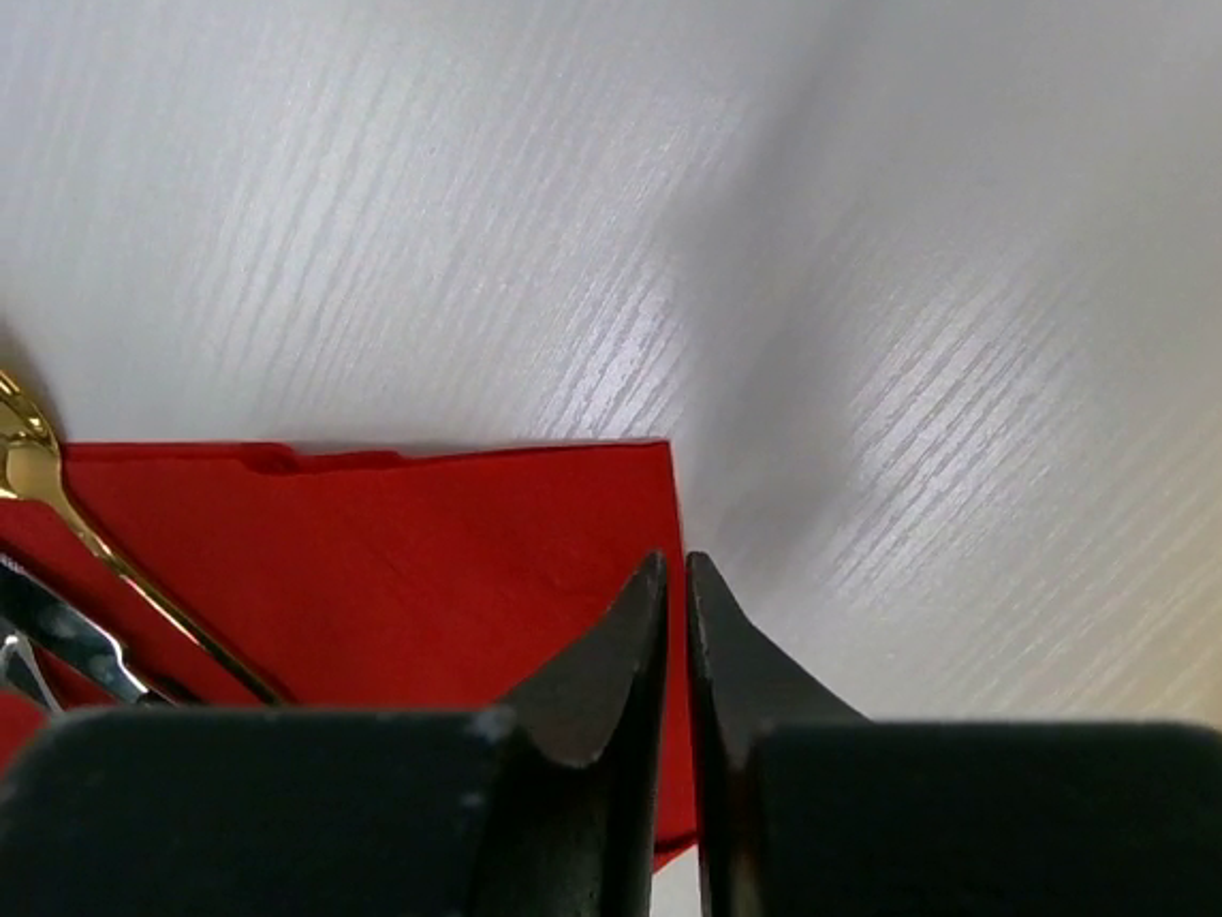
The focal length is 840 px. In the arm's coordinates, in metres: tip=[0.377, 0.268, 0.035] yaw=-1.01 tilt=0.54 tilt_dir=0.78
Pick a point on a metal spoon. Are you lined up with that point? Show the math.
Metal spoon: pixel (30, 449)
Going straight down, the gripper lands at: (684, 530)
Offset right in the image: about -0.138 m
Offset up in the image: about 0.012 m
Image right, in the arm's axes = (cos(yaw), sin(yaw)) = (cos(-1.01), sin(-1.01)) = (0.532, -0.847)
Image up, in the arm's axes = (-sin(yaw), cos(yaw)) = (0.847, 0.532)
Move = offset right * image right + offset up * image up = -0.138 * (0.532, -0.847) + 0.012 * (0.847, 0.532) = (-0.063, 0.123) m
Goal = tip + move = (0.377, 0.268) + (-0.063, 0.123) = (0.314, 0.391) m
Length of the move = sqrt((-0.063)^2 + 0.123^2) = 0.138 m
Lined up (within 0.02 m)? 0.138 >= 0.02, so no
